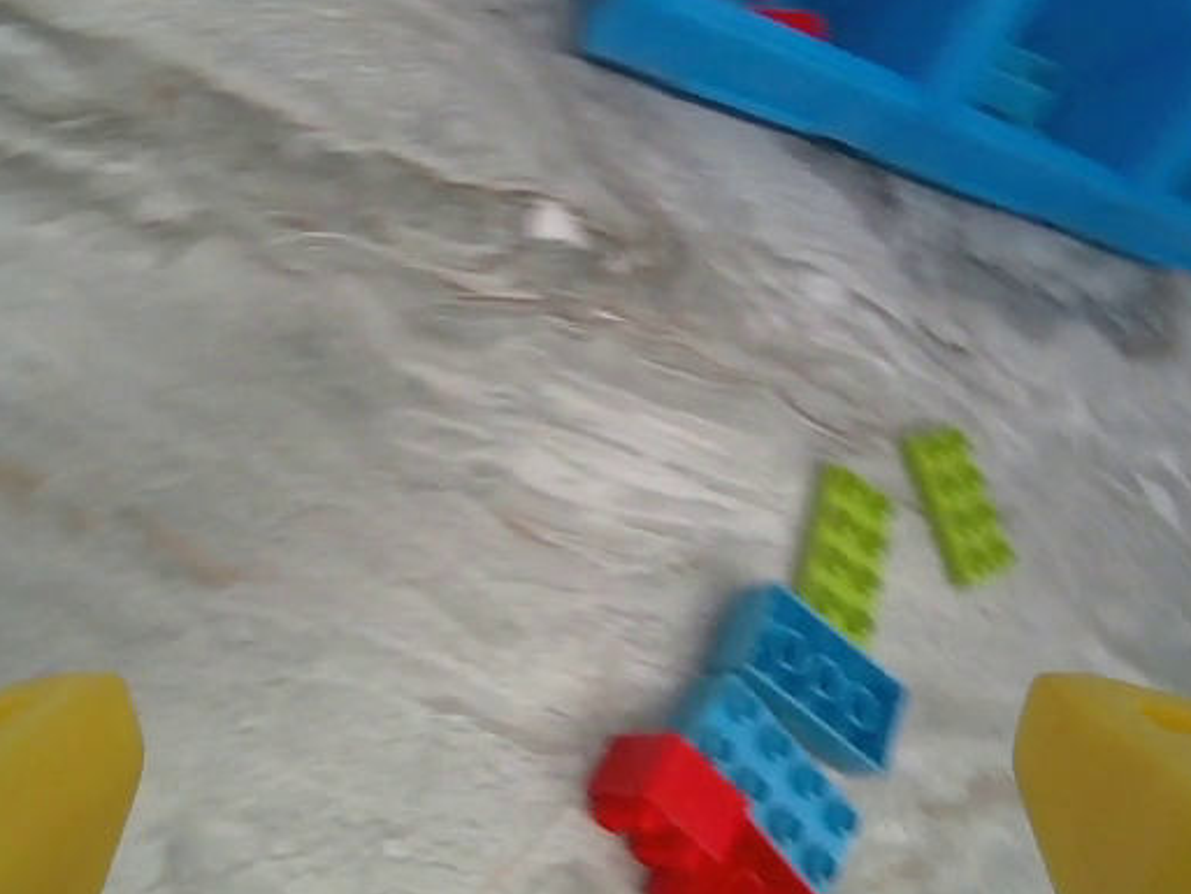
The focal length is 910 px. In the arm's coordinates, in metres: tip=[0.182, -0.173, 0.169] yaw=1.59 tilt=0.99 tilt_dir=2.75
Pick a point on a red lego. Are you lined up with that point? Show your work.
Red lego: pixel (713, 834)
Spot straight below the gripper: (230, 763)
Error right in the picture ≈ 0.120 m
Error up in the picture ≈ -0.016 m
Picture right, in the arm's axes = (cos(yaw), sin(yaw)) = (cos(1.59), sin(1.59)) = (-0.019, 1.000)
Picture up, in the arm's axes = (-sin(yaw), cos(yaw)) = (-1.000, -0.019)
Move = error right × picture right + error up × picture up = 0.120 × (-0.019, 1.000) + (-0.016) × (-1.000, -0.019) = (0.014, 0.120) m
New position = tip + move = (0.182, -0.173) + (0.014, 0.120) = (0.196, -0.053) m
Length of the move = √(0.014² + 0.120²) = 0.121 m
Lined up (within 0.02 m)? 0.121 ≥ 0.02, so no
